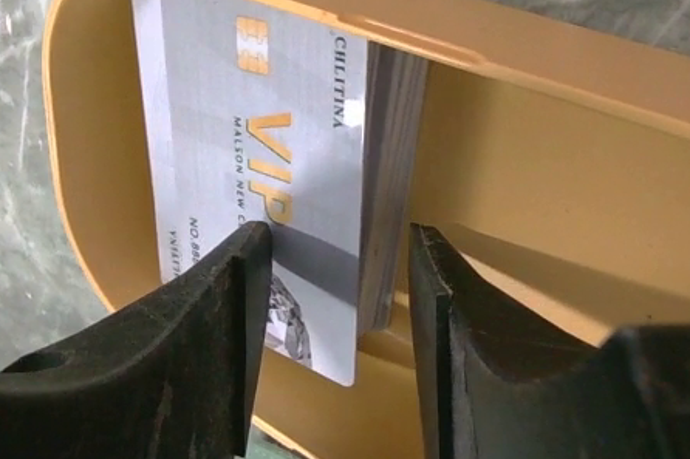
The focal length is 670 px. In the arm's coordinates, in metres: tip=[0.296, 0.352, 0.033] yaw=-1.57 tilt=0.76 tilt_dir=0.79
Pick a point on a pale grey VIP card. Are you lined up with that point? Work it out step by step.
Pale grey VIP card: pixel (251, 73)
Spot straight below the gripper: (340, 240)
Gap right in the image ≈ -0.014 m
Gap up in the image ≈ 0.037 m
Image right, in the arm's axes = (cos(yaw), sin(yaw)) = (cos(-1.57), sin(-1.57)) = (0.001, -1.000)
Image up, in the arm's axes = (-sin(yaw), cos(yaw)) = (1.000, 0.001)
Move = gap right · image right + gap up · image up = -0.014 · (0.001, -1.000) + 0.037 · (1.000, 0.001) = (0.037, 0.014) m
New position = tip + move = (0.296, 0.352) + (0.037, 0.014) = (0.333, 0.366) m
Distance to move = √(0.037² + 0.014²) = 0.040 m
Lined up (within 0.02 m)? 0.040 ≥ 0.02, so no
